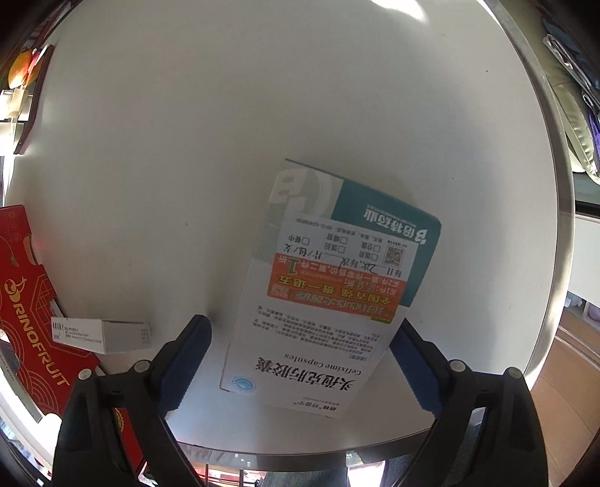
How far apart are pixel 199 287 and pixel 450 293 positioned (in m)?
0.189

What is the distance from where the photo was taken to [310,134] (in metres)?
0.129

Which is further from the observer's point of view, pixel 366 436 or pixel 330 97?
pixel 366 436

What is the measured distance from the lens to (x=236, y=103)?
11.6 cm

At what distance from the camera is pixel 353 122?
0.132 m

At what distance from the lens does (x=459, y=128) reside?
0.134m

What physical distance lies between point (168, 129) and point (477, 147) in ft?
0.768

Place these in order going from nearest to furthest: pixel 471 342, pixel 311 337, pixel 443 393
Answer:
pixel 443 393, pixel 311 337, pixel 471 342

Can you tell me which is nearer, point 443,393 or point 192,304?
point 443,393

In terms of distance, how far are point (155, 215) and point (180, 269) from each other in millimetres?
38

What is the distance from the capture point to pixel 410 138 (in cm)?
13.7

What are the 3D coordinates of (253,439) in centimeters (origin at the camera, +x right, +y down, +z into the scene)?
(-4.7, 18.7, 17.3)

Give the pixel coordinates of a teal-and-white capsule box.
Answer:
(330,285)

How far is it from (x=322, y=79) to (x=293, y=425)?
0.282 meters

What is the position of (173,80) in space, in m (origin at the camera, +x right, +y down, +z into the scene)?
(-0.084, -0.114, 0.102)

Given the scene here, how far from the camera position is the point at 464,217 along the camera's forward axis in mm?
149

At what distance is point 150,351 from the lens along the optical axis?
0.457 ft

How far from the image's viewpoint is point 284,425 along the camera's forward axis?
0.171 meters
